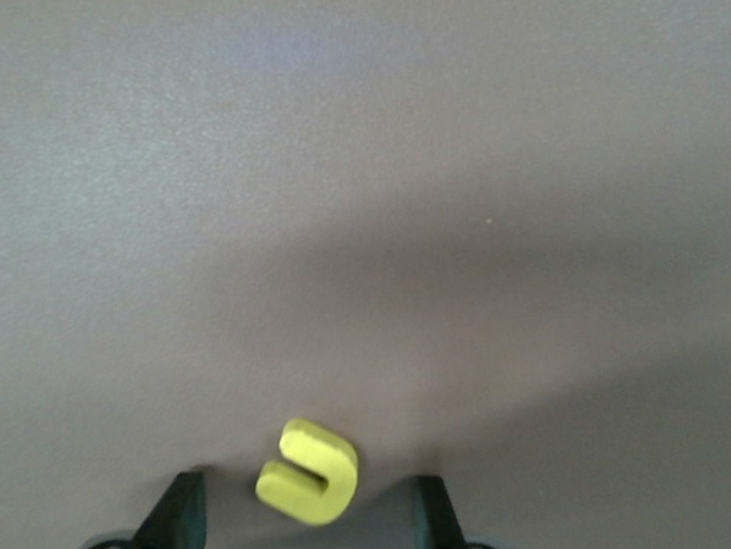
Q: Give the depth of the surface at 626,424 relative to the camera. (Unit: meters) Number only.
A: 0.149
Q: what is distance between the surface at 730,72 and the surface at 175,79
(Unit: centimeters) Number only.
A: 13.6
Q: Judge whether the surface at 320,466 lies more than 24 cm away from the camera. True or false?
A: False
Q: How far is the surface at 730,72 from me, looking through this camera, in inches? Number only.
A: 5.5
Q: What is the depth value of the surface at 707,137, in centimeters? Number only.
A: 14.0
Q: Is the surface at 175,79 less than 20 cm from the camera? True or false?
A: True
